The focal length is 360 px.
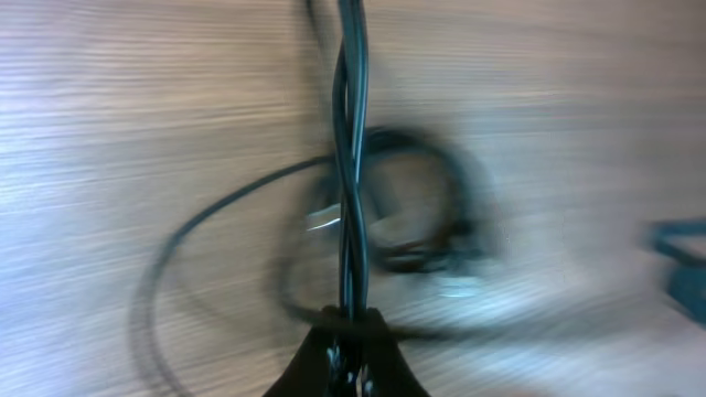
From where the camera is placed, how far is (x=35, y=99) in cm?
15.2

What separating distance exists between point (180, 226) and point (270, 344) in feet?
0.273

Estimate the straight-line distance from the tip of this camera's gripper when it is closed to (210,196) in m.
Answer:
0.120

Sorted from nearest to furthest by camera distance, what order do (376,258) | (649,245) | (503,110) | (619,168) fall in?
(376,258), (503,110), (619,168), (649,245)

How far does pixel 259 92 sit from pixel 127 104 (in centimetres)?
6.2

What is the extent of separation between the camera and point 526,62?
0.891ft

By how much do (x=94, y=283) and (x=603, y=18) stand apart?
1.366 feet

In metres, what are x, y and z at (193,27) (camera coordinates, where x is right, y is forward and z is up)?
(-0.079, 0.175, 0.085)

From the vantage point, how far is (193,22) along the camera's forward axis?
6.90 inches

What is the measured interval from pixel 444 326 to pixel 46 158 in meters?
0.248

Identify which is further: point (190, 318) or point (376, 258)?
point (376, 258)

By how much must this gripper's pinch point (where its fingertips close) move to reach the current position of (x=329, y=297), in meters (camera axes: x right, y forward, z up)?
(-0.014, 0.121, -0.025)

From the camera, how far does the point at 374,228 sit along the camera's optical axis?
0.226 meters

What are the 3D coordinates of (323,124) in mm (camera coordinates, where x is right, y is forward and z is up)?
(-17, 206, 43)

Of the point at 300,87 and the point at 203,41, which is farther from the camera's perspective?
the point at 300,87

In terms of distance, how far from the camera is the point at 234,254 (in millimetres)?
191

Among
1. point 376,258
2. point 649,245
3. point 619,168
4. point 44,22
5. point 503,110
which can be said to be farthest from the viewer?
point 649,245

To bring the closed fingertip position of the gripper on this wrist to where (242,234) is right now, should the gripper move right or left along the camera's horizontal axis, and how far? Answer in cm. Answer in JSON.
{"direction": "left", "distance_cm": 5.9}

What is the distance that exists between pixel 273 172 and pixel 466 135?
0.138 meters

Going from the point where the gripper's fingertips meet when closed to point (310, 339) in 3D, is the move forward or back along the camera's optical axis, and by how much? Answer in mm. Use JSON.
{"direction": "back", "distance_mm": 21}

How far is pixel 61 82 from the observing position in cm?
15.5

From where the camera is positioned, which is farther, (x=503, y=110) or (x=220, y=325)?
(x=503, y=110)

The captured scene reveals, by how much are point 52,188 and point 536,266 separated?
319 millimetres

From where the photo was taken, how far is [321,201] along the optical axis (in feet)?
0.687

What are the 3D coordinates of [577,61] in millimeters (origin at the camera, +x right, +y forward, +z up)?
(187, 296, 115)

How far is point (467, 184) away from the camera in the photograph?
0.255 metres

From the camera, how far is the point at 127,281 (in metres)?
0.171
